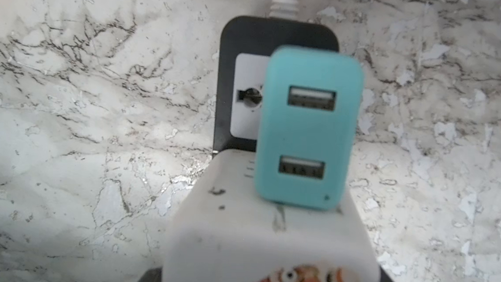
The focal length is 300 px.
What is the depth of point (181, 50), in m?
0.17
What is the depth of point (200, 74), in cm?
17.0
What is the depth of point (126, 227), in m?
0.19
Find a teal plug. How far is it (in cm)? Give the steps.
Pixel: (313, 80)
Endpoints: (294, 204), (318, 49)
Size in the image = √((318 − 294)² + (204 − 49)²) = 157 px
True size ≈ 4.1 cm
Depth = focal length × true size ÷ size in the image = 300 × 4.1 ÷ 157 = 7.8 cm
